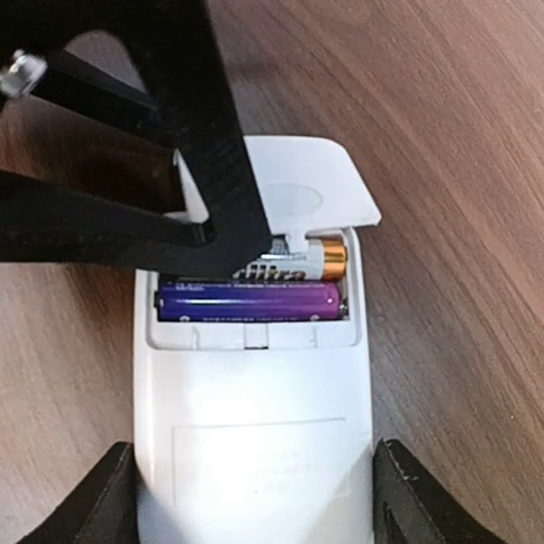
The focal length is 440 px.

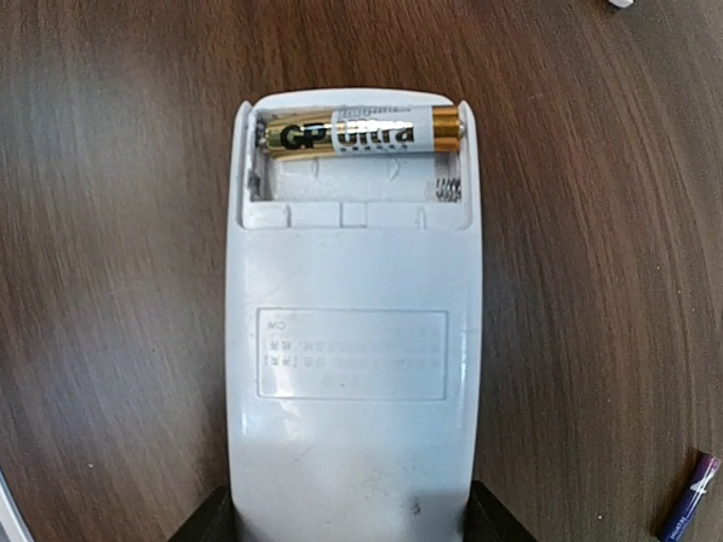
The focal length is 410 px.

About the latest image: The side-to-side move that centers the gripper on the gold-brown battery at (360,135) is 0.2 cm to the right.
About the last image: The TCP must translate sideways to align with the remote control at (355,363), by 0.1 cm to the right.
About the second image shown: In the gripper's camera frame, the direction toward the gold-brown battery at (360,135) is up.
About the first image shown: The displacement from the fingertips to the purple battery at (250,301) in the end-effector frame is 0.2 cm to the left, 3.3 cm up and 2.0 cm forward.
